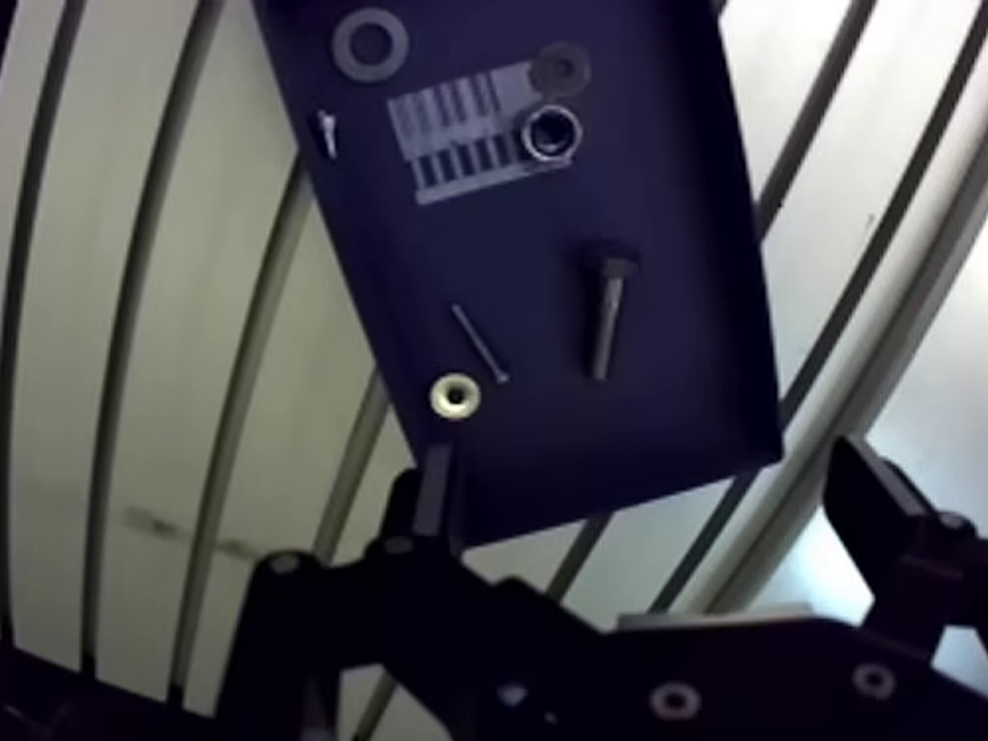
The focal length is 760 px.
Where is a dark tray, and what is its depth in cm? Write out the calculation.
Location: (478, 233)
Edges: (348, 278), (746, 173)
Span in pixels = √((746 - 348)² + (278 - 173)²) = 412 px
Physical span ≈ 12.6 cm
Distance = focal length × physical span / span in pixels = 760 × 12.6 / 412 = 23.2 cm
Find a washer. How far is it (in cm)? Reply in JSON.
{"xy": [367, 73], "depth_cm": 21.5}
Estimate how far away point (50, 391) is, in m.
0.262
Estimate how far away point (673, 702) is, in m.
0.081
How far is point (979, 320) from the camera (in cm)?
26.3
